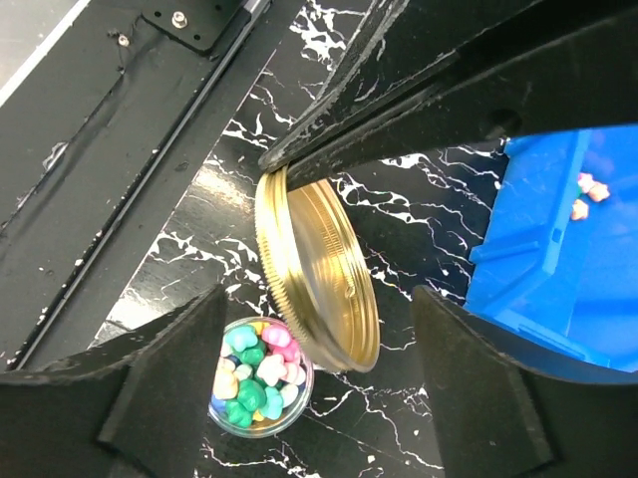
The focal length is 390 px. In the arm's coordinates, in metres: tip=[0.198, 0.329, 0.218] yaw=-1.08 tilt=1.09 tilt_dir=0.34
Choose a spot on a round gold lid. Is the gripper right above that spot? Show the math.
Round gold lid: pixel (335, 271)
Where the gripper would land: (255, 310)
Gap right in the image ≈ 0.014 m
Gap up in the image ≈ 0.012 m
Image right, in the arm's axes = (cos(yaw), sin(yaw)) = (cos(-1.08), sin(-1.08)) = (0.471, -0.882)
Image up, in the arm's axes = (-sin(yaw), cos(yaw)) = (0.882, 0.471)
Move = gap right · image right + gap up · image up = 0.014 · (0.471, -0.882) + 0.012 · (0.882, 0.471) = (0.017, -0.007) m
Goal = tip + move = (0.198, 0.329) + (0.017, -0.007) = (0.215, 0.322) m
Length of the move = √(0.017² + (-0.007)²) = 0.018 m
Lined up (within 0.02 m)? 0.018 < 0.02, so yes
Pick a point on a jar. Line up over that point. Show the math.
Jar: pixel (269, 427)
Where the gripper would land: (255, 310)
Gap right in the image ≈ 0.007 m
Gap up in the image ≈ -0.085 m
Image right, in the arm's axes = (cos(yaw), sin(yaw)) = (cos(-1.08), sin(-1.08)) = (0.471, -0.882)
Image up, in the arm's axes = (-sin(yaw), cos(yaw)) = (0.882, 0.471)
Move = gap right · image right + gap up · image up = 0.007 · (0.471, -0.882) + (-0.085) · (0.882, 0.471) = (-0.072, -0.046) m
Goal = tip + move = (0.198, 0.329) + (-0.072, -0.046) = (0.126, 0.283) m
Length of the move = √((-0.072)² + (-0.046)²) = 0.085 m
Already lined up (within 0.02 m)? 0.085 ≥ 0.02, so no
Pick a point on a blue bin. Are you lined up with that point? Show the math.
Blue bin: pixel (519, 286)
Where the gripper would land: (255, 310)
Gap right in the image ≈ 0.197 m
Gap up in the image ≈ 0.017 m
Image right, in the arm's axes = (cos(yaw), sin(yaw)) = (cos(-1.08), sin(-1.08)) = (0.471, -0.882)
Image up, in the arm's axes = (-sin(yaw), cos(yaw)) = (0.882, 0.471)
Move = gap right · image right + gap up · image up = 0.197 · (0.471, -0.882) + 0.017 · (0.882, 0.471) = (0.108, -0.166) m
Goal = tip + move = (0.198, 0.329) + (0.108, -0.166) = (0.306, 0.163) m
Length of the move = √(0.108² + (-0.166)²) = 0.198 m
Lined up (within 0.02 m)? 0.198 ≥ 0.02, so no
